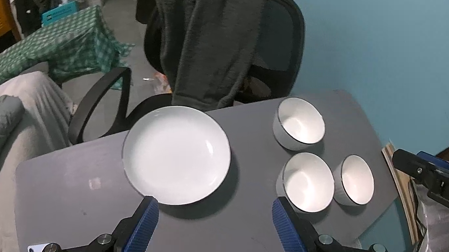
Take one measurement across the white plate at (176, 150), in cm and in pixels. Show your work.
Physical span ≈ 17.2 cm
Edge pixels: (128, 134), (225, 176)
Span in the image = √((225 - 128)² + (176 - 134)²) = 106 px
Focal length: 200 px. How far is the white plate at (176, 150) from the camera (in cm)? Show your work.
Distance = focal length · physical span / span in the image = 200 · 17.2 / 106 = 32.5 cm
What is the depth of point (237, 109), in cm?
41.5
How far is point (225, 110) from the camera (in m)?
0.410
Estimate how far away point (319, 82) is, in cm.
65.3
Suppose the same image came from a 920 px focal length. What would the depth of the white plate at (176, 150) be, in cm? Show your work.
Distance = focal length · physical span / span in the image = 920 · 17.2 / 106 = 149.3 cm
